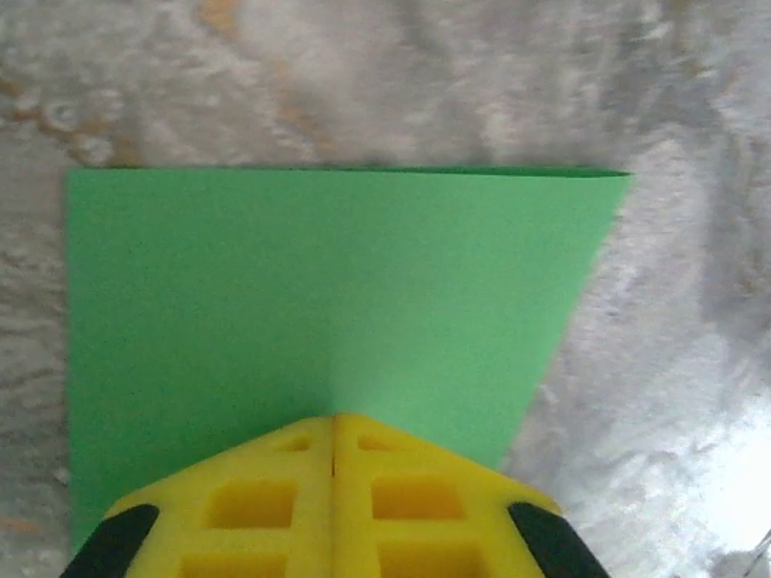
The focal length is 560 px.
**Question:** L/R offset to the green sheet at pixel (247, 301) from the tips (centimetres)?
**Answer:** 1.1 to the left

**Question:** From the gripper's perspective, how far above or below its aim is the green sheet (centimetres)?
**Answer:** 3.2 up

